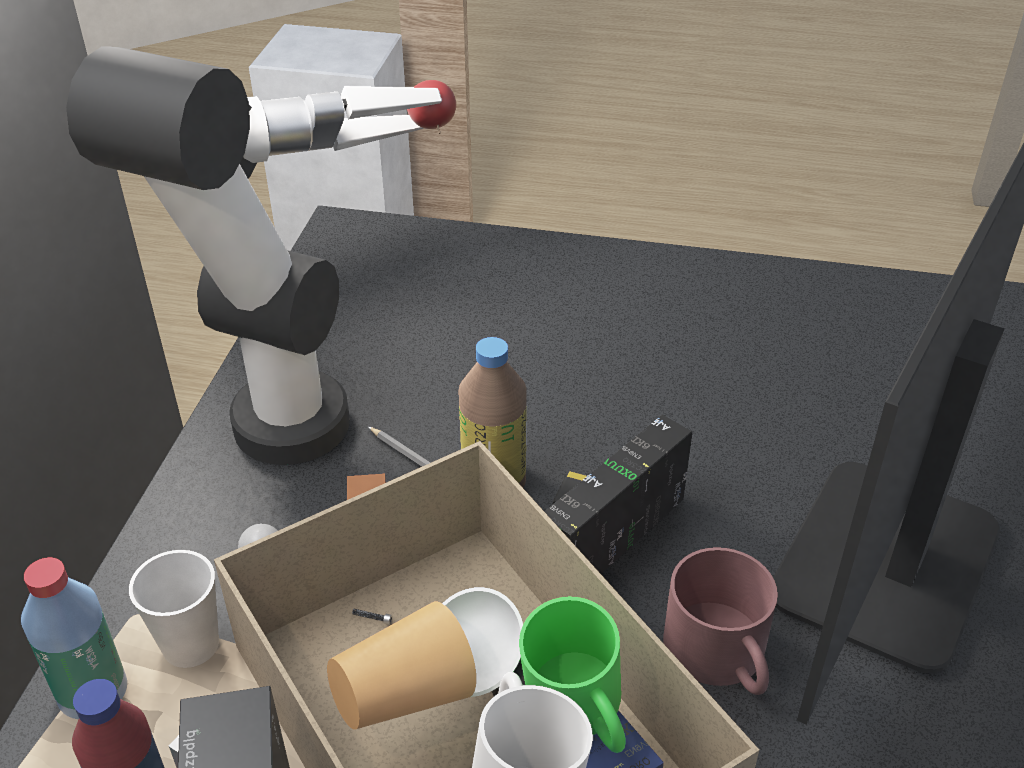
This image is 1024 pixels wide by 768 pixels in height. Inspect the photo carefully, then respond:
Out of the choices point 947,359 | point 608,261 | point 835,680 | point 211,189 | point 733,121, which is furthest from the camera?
point 733,121

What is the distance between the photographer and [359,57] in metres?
2.361

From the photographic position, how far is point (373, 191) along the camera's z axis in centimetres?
247.3

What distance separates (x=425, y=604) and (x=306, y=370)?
276 mm

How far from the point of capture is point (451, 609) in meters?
0.981

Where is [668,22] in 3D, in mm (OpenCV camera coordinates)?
(515, -1191, 3845)

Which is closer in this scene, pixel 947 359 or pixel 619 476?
pixel 947 359

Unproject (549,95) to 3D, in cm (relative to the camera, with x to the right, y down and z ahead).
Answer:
(11.1, -85.6, 346.2)

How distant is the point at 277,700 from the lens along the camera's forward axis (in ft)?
3.125

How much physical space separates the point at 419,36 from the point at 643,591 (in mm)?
1736

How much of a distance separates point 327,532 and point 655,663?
0.307m

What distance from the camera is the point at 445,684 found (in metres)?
0.885

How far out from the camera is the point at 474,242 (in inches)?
60.53

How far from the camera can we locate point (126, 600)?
1092 mm

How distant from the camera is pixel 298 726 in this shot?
907 mm

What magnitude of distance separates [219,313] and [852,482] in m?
0.655

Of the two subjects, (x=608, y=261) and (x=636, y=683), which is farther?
(x=608, y=261)
